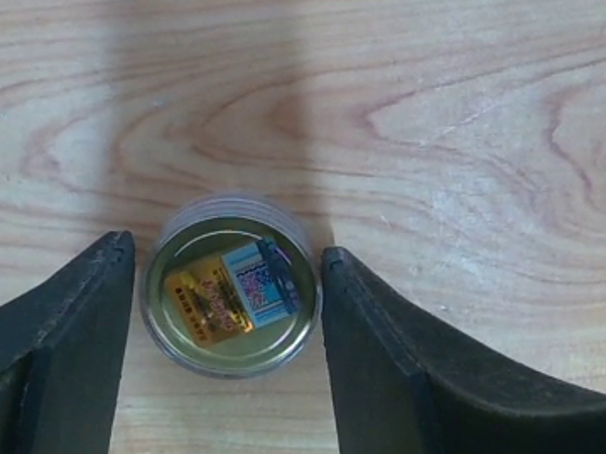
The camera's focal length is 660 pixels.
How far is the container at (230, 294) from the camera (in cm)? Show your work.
Real size ≈ 4.0 cm
Edge pixels: (231, 194), (231, 377)
Size in the image = 377 - 194 = 183 px
Depth = focal length × real size / size in the image = 660 × 4.0 / 183 = 14.4 cm
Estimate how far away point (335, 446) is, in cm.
16.5
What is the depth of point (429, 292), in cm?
15.3
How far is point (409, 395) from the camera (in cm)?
7.3
